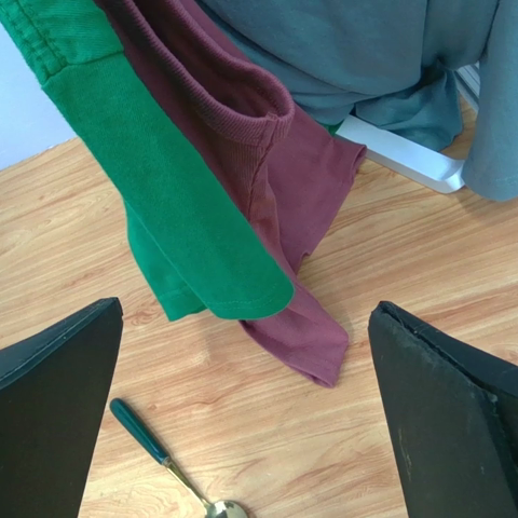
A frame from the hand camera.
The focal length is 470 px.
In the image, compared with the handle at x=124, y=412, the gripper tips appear higher.
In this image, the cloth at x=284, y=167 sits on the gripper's right.
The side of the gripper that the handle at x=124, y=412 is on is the left.
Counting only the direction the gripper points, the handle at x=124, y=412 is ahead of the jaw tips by 8.5 centimetres.
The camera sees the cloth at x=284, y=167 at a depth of 45.0 centimetres.
